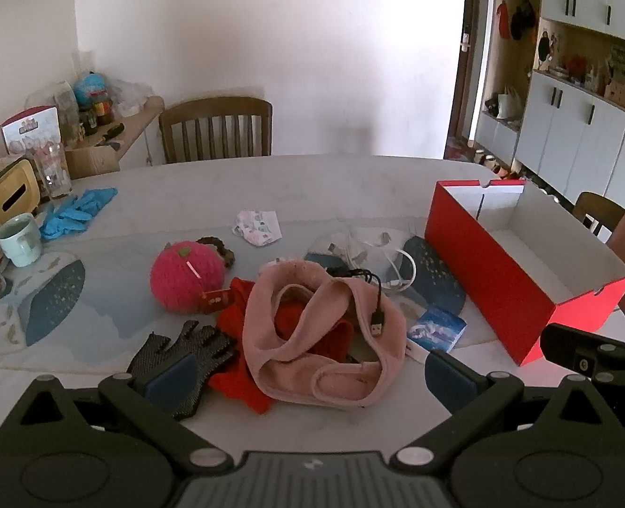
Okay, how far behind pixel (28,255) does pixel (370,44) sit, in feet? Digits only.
2.6
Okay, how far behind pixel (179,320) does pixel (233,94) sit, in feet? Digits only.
3.0
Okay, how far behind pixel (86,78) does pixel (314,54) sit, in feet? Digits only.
0.8
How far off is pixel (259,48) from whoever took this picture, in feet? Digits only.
4.0
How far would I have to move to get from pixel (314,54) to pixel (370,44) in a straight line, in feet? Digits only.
0.8
